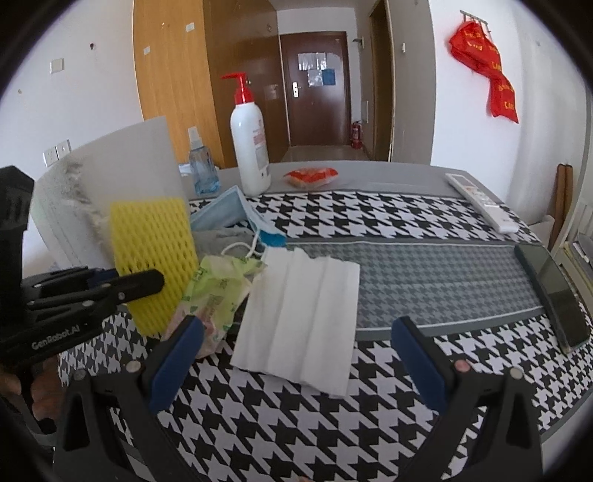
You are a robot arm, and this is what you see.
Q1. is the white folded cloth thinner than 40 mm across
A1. no

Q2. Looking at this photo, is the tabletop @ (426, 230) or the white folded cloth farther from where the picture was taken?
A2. the tabletop

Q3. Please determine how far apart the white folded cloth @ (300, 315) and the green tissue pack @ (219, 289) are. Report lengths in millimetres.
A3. 60 mm

